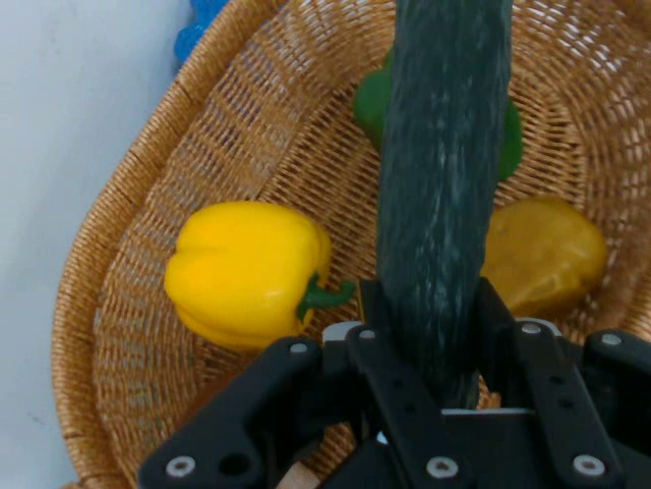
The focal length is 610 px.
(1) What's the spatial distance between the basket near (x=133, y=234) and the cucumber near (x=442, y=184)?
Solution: 0.227 metres.
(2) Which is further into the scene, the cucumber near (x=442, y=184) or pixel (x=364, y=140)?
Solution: Pixel (x=364, y=140).
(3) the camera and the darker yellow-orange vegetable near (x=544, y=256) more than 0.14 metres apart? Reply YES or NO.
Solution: YES.
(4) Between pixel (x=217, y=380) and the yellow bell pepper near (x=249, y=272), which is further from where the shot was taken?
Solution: Pixel (x=217, y=380).
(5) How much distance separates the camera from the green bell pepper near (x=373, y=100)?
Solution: 0.291 metres.
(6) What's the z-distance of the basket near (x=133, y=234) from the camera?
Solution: 0.343 metres.
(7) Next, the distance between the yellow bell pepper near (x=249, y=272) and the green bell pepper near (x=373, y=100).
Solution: 0.102 metres.
